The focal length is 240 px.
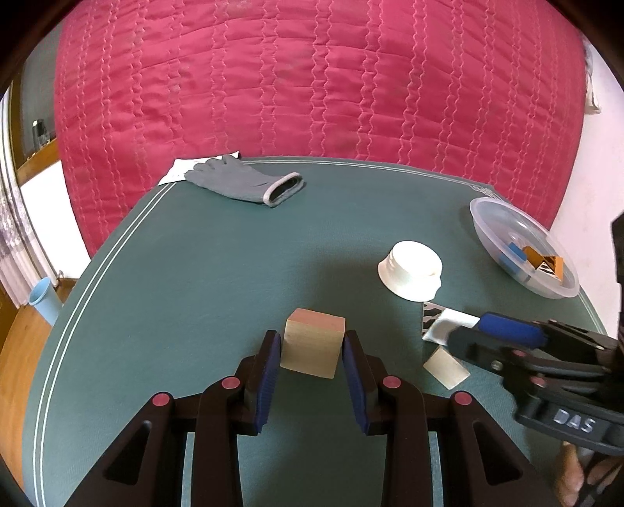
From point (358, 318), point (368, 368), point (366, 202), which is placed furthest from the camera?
point (366, 202)

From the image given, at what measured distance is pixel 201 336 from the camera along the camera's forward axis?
157mm

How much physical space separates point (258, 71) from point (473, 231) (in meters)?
0.47

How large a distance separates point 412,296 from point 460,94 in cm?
51.2

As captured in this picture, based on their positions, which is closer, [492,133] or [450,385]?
[450,385]

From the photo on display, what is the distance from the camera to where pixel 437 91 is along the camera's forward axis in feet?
1.15

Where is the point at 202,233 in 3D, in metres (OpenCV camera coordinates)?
(-0.124, -0.045, 0.247)

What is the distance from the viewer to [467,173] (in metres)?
0.48

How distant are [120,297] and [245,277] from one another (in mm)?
128

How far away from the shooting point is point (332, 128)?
0.42 meters

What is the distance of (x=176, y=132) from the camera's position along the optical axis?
378 millimetres

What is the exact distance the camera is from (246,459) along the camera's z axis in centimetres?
10.1

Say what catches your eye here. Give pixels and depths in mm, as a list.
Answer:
- wooden cube [313, 353]: 117 mm
- grey glove [242, 181]: 307 mm
- quilted red cover [312, 86]: 358 mm
- green worktop [187, 273]: 202 mm

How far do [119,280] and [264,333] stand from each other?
0.553ft

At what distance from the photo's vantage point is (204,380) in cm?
13.4

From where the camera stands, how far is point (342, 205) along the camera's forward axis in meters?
0.31

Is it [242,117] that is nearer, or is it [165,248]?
[165,248]

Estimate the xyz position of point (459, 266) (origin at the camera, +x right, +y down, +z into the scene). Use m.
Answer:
(0.164, -0.008, 0.234)
